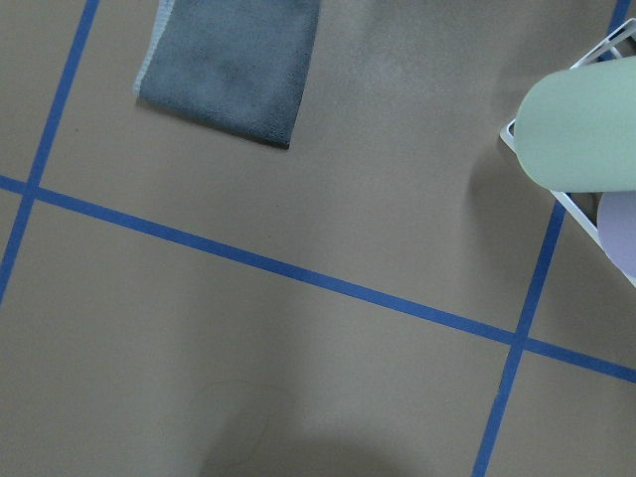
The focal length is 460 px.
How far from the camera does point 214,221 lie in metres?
0.36

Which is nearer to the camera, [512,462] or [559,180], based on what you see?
[559,180]

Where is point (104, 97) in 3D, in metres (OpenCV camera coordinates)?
(-0.169, -0.110, 0.363)

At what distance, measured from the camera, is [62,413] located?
1.179 ft

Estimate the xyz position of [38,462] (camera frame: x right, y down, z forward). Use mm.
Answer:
(-221, 178, 359)

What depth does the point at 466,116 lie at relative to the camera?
35.9cm

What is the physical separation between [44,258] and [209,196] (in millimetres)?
139

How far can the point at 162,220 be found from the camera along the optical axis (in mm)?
361

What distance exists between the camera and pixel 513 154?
35.8 cm

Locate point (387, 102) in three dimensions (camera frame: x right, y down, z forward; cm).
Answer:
(5.3, -10.5, 36.0)

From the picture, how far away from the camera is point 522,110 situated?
29.2cm

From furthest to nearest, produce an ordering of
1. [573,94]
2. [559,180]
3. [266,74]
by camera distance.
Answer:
[266,74] > [559,180] > [573,94]

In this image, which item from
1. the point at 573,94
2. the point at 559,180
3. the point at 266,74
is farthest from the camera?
the point at 266,74

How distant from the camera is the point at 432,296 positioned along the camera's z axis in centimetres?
35.7

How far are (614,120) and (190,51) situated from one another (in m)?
0.29

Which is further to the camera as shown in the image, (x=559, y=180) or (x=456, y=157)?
(x=456, y=157)

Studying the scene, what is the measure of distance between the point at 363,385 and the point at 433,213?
14.5cm

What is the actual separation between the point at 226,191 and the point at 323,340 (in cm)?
13.9

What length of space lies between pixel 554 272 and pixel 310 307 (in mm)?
191

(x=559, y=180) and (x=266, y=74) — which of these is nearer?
(x=559, y=180)

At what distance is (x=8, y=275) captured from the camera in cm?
36.2

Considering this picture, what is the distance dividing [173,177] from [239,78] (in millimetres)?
93

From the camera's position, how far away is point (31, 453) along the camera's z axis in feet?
1.18
